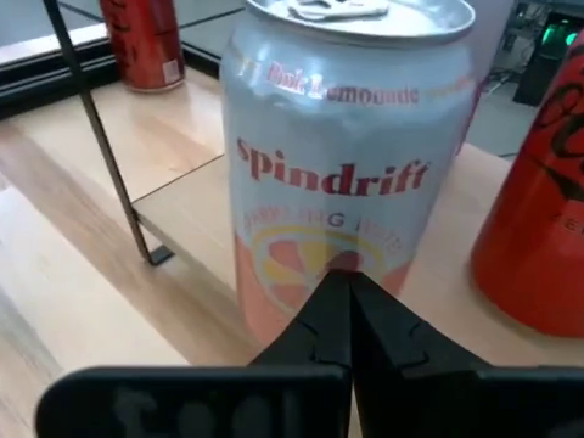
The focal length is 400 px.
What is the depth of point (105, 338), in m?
0.21
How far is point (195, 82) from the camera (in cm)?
43.1
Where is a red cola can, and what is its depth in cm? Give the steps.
Location: (142, 29)
Opposite edges: (114, 48), (178, 36)
Size in the image = √((178 - 114)² + (48 - 36)²) = 65 px
Physical size ≈ 6.2 cm
Depth = focal length × physical size / size in the image = 400 × 6.2 / 65 = 38.2 cm
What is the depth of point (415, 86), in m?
0.09
